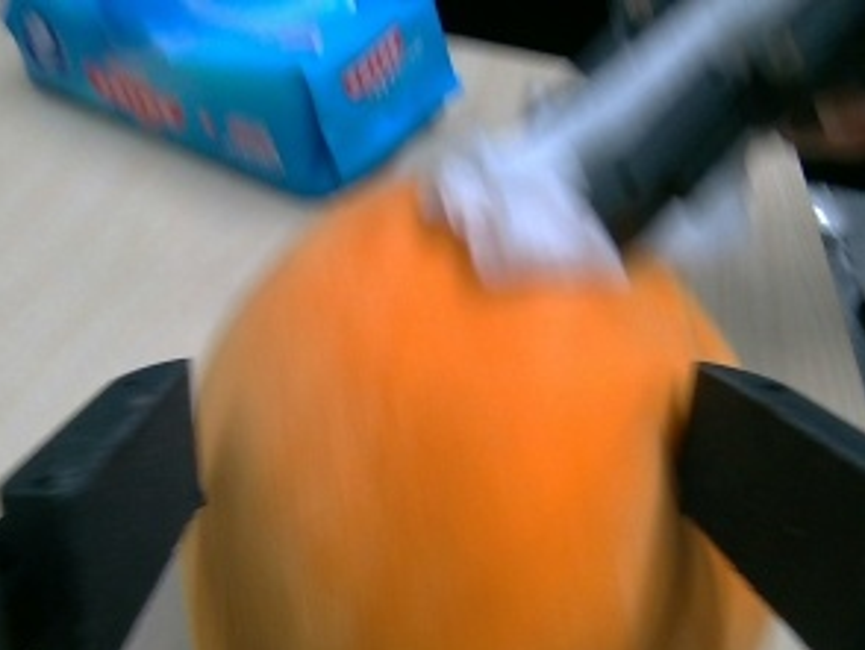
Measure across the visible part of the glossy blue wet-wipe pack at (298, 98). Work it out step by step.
Physical span ≈ 19.1 cm
Endpoints: (72, 98), (448, 98)
Span in pixels = 448 − 72 = 376 px
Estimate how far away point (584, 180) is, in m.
0.113
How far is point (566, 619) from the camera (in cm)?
9.1
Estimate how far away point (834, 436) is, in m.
0.072
